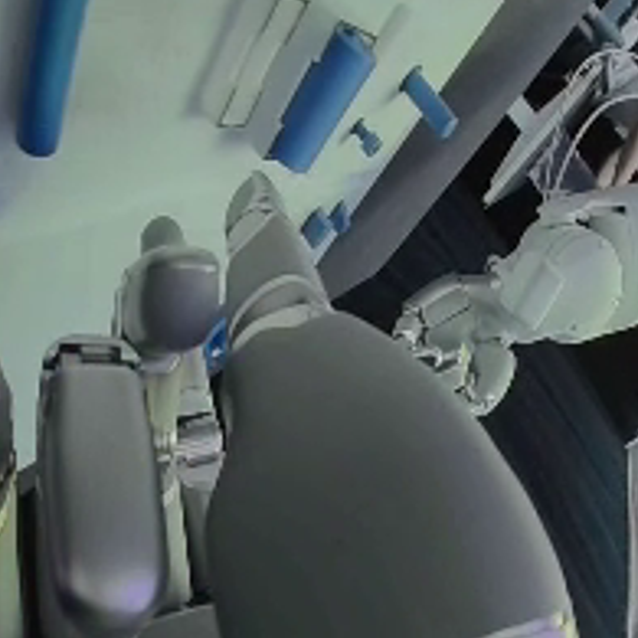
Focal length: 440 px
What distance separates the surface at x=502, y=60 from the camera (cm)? 47.0 cm.
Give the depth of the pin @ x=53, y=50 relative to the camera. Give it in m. It's roughly 0.093 m from the lens.
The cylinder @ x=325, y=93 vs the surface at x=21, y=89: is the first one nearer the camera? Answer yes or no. No.
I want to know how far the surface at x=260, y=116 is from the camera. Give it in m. 0.192 m.
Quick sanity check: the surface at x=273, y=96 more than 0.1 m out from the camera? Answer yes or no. Yes.
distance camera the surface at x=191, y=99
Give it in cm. Maybe 17.1 cm.
